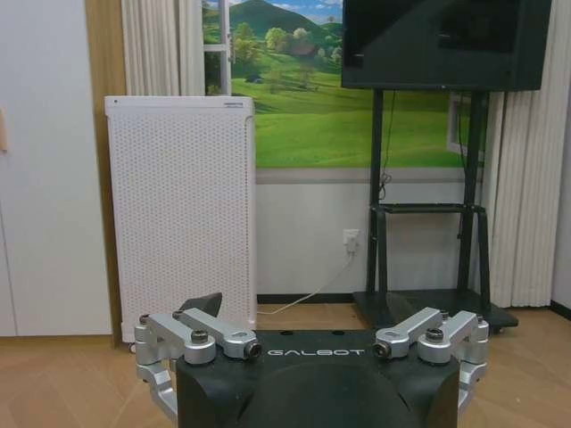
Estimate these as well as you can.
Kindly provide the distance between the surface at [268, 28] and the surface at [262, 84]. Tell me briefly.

The distance of the surface at [268, 28] from the surface at [262, 84] is about 0.28 m.

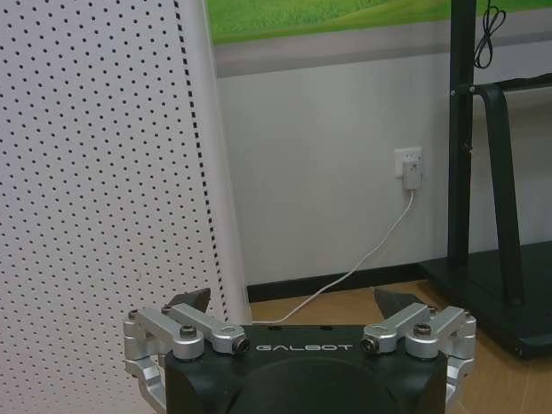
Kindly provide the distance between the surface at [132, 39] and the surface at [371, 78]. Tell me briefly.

The distance of the surface at [132, 39] from the surface at [371, 78] is about 0.73 m.

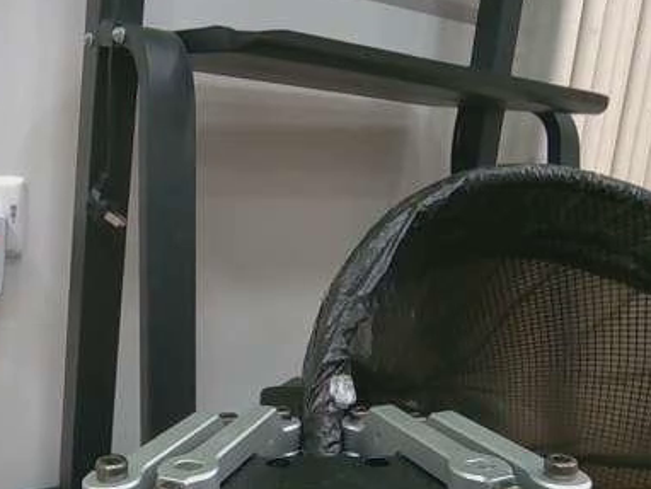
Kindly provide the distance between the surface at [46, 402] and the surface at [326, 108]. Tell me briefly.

The distance of the surface at [46, 402] from the surface at [326, 108] is about 0.51 m.

